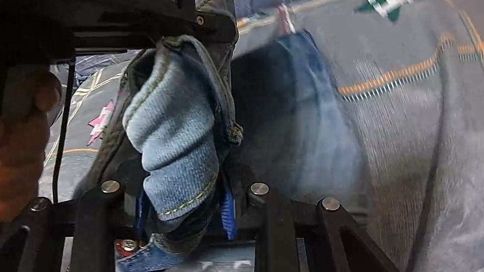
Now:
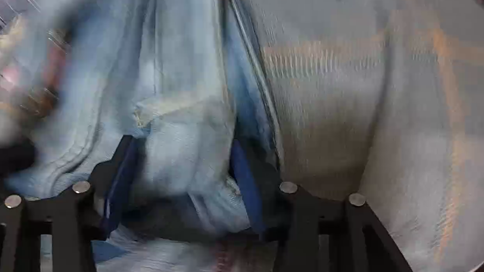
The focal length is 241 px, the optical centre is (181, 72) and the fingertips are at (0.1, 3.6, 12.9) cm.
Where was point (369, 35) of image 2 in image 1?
[423, 48]
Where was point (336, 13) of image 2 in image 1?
[394, 36]
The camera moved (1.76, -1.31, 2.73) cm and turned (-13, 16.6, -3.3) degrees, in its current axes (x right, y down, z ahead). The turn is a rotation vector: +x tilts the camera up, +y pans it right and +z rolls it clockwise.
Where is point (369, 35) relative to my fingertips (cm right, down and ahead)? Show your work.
In image 1: (423, 48)
Lens distortion: too large to triangulate
Depth by eye ≈ 16.6 cm
Right of the camera ≈ 17.0 cm
Down from the camera ≈ -3.4 cm
Offset = (right, down, depth) − fingertips = (17.0, -3.4, 16.6) − (0.1, 3.6, 12.9) = (16.9, -7.0, 3.7) cm
Would the fingertips close on that exact spot? no
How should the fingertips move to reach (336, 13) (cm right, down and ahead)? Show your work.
In image 1: (394, 36)
Lens distortion: too large to triangulate
Depth by eye ≈ 19.3 cm
Right of the camera ≈ 15.1 cm
Down from the camera ≈ -5.7 cm
Offset = (right, down, depth) − fingertips = (15.1, -5.7, 19.3) − (0.1, 3.6, 12.9) = (15.0, -9.3, 6.4) cm
Would the fingertips close on that exact spot? no
